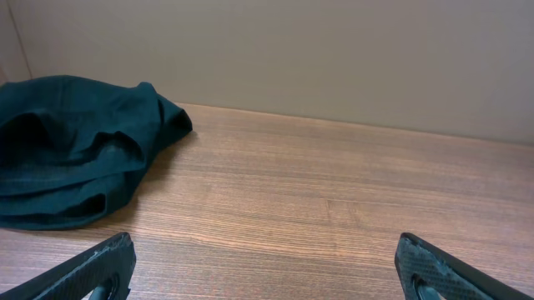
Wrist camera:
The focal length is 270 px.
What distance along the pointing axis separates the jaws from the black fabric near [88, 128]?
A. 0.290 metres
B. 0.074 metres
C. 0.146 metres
A
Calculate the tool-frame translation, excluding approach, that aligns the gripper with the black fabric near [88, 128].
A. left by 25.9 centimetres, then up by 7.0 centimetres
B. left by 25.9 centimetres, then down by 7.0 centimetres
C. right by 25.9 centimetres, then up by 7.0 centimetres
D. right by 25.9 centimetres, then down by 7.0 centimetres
B
